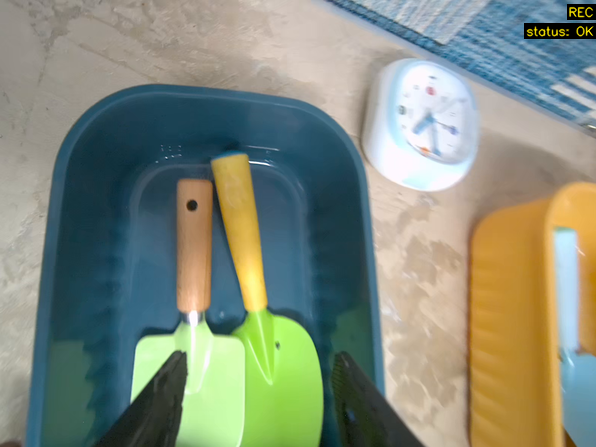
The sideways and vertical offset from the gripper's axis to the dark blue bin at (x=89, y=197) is 94 millimetres left and 37 millimetres up.
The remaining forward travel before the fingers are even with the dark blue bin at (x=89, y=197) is 65 millimetres.
